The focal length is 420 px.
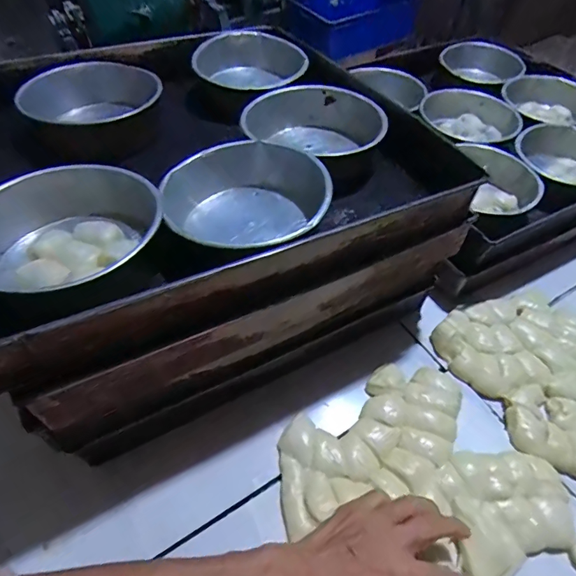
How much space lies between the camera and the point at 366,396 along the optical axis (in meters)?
0.481

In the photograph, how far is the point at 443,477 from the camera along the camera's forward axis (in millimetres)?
418

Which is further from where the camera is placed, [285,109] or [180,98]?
[180,98]

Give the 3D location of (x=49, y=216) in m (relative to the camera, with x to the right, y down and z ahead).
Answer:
(-0.230, -0.069, 0.406)

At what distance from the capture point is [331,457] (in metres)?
0.434

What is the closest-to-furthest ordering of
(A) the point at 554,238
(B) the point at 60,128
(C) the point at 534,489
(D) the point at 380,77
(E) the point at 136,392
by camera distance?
(E) the point at 136,392, (C) the point at 534,489, (B) the point at 60,128, (A) the point at 554,238, (D) the point at 380,77

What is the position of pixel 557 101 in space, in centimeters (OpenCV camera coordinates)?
(47.1, -32.6, 73.7)

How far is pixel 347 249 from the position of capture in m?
0.368

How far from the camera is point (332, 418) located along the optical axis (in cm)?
46.1

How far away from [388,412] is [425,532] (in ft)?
0.459

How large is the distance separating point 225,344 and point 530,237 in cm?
41.7

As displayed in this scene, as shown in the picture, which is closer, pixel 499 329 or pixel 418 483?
pixel 418 483

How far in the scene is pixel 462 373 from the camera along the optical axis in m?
0.508

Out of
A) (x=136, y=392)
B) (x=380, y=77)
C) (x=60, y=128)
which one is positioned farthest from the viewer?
(x=380, y=77)

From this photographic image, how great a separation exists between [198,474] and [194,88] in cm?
49.1

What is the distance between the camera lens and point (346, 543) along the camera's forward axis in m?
0.322

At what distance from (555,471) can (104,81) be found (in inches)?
27.65

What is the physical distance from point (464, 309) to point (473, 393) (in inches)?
4.47

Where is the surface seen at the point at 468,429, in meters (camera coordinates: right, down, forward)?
(0.197, 0.154, 0.458)

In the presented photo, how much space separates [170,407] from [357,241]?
0.248m

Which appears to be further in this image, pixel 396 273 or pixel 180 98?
pixel 180 98

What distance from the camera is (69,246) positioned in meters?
0.367

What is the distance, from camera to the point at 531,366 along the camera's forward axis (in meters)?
0.506
